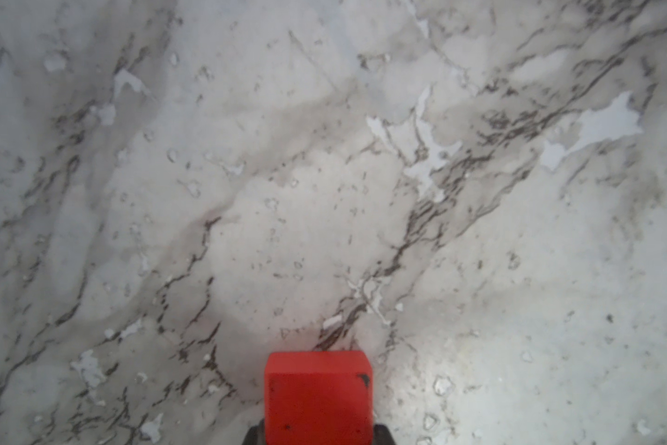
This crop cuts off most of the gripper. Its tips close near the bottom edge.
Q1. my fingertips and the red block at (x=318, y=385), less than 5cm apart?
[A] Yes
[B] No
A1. [A] Yes

